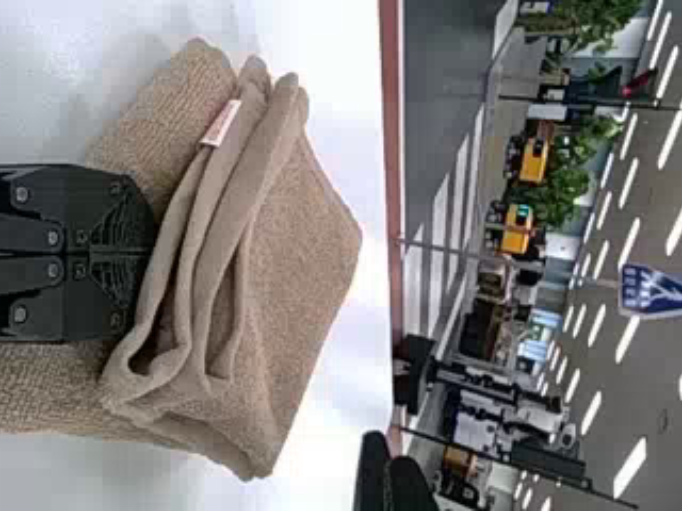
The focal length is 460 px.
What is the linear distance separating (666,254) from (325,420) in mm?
7656

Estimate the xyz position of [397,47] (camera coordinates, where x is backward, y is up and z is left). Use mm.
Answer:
(-2892, 1300, -348)

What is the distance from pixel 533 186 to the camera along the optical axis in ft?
33.250

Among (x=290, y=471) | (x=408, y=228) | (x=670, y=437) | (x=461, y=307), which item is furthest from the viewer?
(x=461, y=307)

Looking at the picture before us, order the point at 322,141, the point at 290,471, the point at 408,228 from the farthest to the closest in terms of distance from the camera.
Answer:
the point at 408,228, the point at 290,471, the point at 322,141

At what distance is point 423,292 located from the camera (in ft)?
16.409

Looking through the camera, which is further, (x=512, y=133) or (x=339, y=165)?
(x=512, y=133)

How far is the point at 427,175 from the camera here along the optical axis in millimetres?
4205

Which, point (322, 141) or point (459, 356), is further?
point (459, 356)

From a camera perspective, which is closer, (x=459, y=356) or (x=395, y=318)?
(x=395, y=318)

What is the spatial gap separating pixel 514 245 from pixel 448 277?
2.152 meters

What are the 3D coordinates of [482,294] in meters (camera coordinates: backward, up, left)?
(-8.833, -0.741, -2.646)

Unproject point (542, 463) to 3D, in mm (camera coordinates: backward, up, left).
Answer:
(-4122, -1821, -1756)

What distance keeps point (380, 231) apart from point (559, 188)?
10.846 m

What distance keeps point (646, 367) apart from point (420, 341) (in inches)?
157.14

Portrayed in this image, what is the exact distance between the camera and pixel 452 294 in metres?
7.161

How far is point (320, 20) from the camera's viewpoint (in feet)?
1.114

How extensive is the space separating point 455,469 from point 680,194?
522.1 centimetres

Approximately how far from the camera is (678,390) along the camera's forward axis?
517.6 centimetres

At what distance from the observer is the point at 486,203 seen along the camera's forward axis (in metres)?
8.328

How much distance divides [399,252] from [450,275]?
9.844 ft

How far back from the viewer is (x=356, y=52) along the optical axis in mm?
398

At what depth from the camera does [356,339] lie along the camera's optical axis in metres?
0.585
